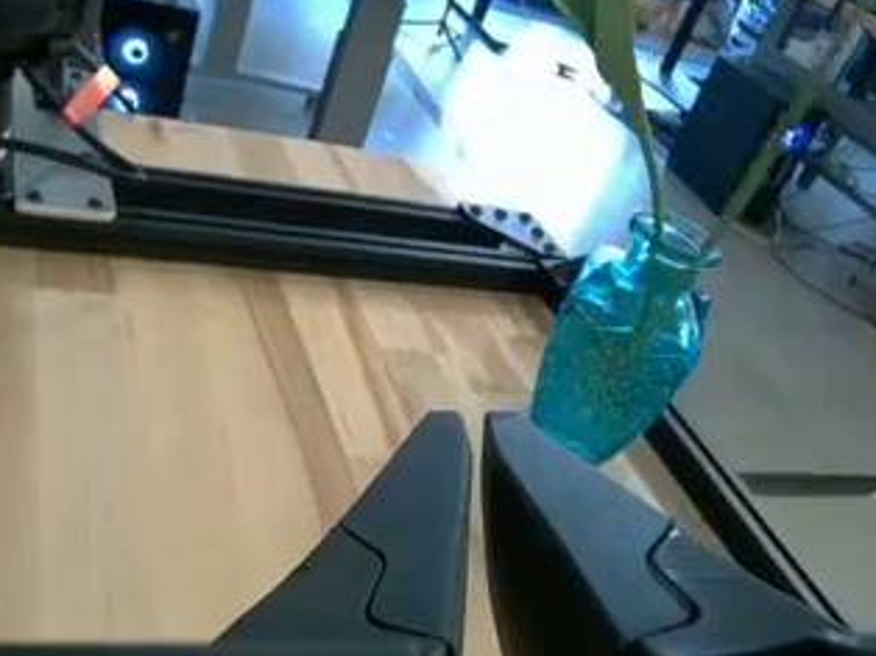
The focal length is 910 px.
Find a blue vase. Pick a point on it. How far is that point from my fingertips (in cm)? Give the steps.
Where the fingertips would meet: at (494, 458), depth: about 10.9 cm
Blue vase: at (623, 344), depth: about 42.4 cm
Forward = object depth - fingertip depth = 42.4 - 10.9 = 31.5 cm
Right of the fingertips: about 9.1 cm
Down from the fingertips: about 0.1 cm
Total distance = sqrt(forward^2 + right^2 + down^2) = sqrt(31.5^2 + 9.1^2 + 0.1^2) = 32.8 cm
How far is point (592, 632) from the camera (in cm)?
6.6
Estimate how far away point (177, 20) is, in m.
1.950
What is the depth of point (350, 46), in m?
1.627
